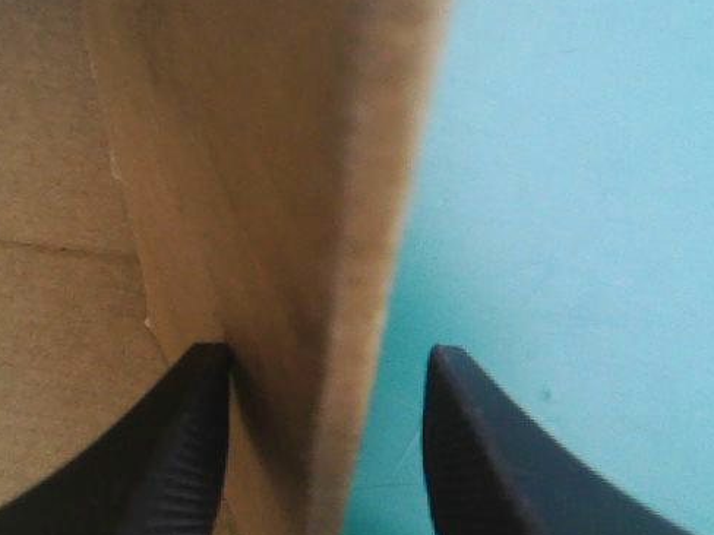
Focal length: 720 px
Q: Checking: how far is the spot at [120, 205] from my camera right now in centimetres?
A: approximately 22.6 cm
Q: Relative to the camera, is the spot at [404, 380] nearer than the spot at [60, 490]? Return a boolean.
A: false
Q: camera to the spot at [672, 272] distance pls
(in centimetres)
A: approximately 22.3 cm
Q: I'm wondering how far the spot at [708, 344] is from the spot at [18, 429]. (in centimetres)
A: approximately 21.2 cm
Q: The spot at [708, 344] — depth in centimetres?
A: approximately 22.4 cm
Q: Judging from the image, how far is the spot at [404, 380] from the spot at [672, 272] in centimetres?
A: approximately 8.6 cm
